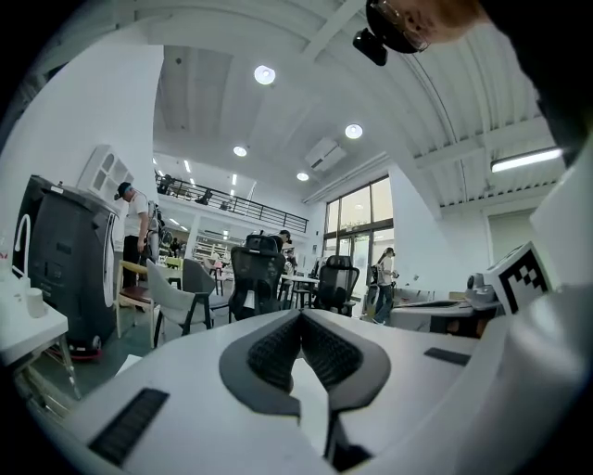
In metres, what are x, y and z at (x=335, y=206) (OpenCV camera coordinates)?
(1.723, -1.467, 6.126)

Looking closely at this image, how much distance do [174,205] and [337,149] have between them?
675.3 centimetres

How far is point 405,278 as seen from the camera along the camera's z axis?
274.1 cm

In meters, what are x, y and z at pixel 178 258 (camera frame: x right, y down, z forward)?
(-4.981, 0.816, 4.797)

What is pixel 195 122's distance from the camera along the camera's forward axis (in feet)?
12.822

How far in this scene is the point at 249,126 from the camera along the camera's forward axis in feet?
14.015

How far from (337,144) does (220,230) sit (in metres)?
5.815

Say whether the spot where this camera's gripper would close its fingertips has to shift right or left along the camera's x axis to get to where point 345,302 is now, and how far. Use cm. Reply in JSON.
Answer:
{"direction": "right", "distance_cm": 42.2}

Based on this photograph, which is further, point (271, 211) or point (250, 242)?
point (271, 211)

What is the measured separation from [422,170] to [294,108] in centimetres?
422.2

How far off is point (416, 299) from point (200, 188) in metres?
8.497

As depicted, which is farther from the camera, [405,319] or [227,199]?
[227,199]

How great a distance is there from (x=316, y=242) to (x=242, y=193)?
13.983 feet

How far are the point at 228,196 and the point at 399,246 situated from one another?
6.742 m

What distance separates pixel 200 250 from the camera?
201.19 inches

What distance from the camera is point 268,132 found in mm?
4476

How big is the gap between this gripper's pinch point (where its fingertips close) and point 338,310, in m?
1.714

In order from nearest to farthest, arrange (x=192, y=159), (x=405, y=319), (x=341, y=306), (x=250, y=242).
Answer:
(x=405, y=319)
(x=250, y=242)
(x=341, y=306)
(x=192, y=159)

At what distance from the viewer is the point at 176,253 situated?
15.752 feet

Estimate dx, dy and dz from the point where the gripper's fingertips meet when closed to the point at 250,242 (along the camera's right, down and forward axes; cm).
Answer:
(-42.5, -2.0, 109.6)

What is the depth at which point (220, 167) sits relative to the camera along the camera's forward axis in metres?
5.419

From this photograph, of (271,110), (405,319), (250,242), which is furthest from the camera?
(271,110)

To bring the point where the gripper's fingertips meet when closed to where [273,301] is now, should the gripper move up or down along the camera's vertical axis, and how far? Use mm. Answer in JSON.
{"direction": "down", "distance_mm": 535}

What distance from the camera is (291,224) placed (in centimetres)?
671.3

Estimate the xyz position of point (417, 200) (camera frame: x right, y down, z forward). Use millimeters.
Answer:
(3071, -977, 2896)

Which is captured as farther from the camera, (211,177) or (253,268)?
(211,177)

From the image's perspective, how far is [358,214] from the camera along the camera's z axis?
4961 millimetres
